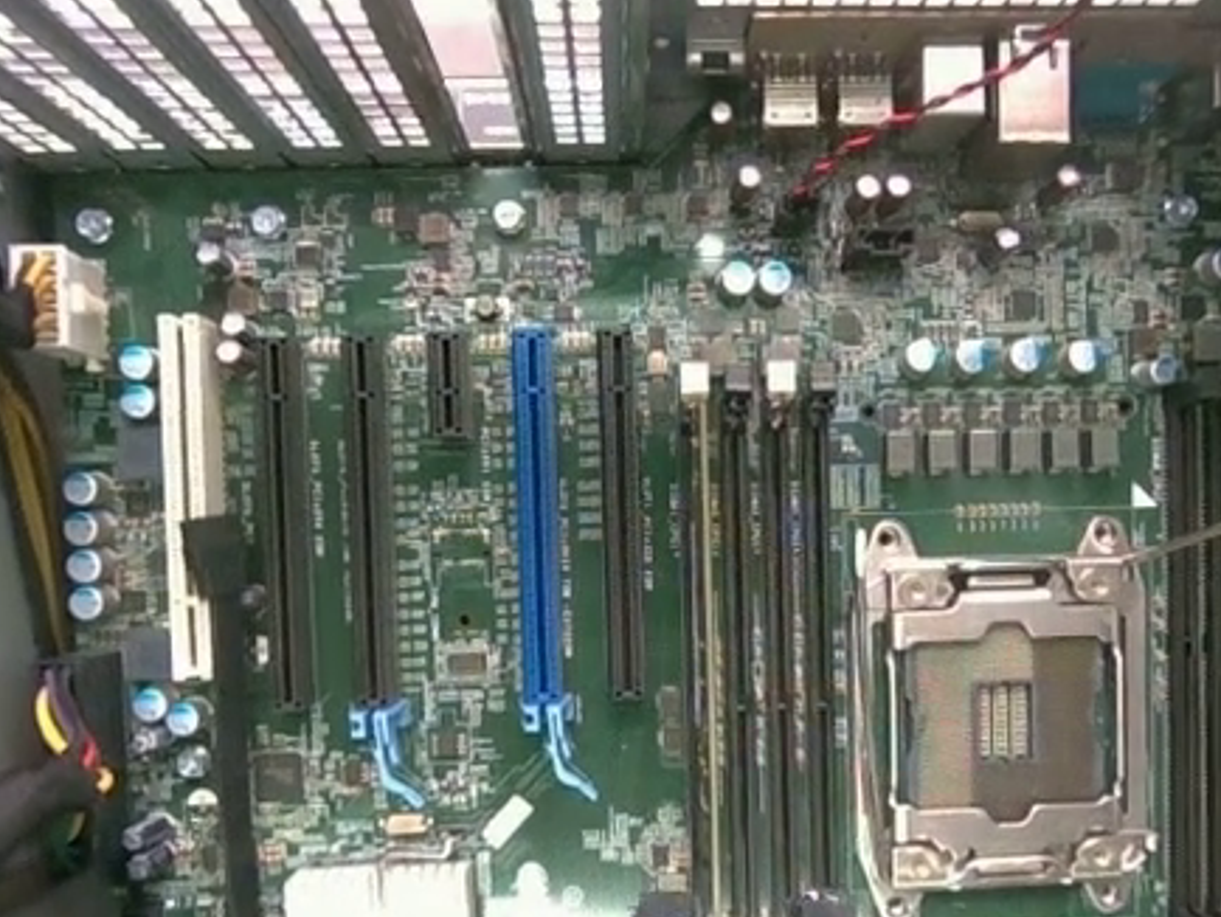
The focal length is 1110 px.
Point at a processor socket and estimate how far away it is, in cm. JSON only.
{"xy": [1002, 679], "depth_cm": 28.1}
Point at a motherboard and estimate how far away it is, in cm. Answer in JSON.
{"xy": [707, 510], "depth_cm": 27.4}
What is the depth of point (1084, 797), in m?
0.28
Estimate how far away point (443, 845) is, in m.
0.27
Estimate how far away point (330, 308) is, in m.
0.27
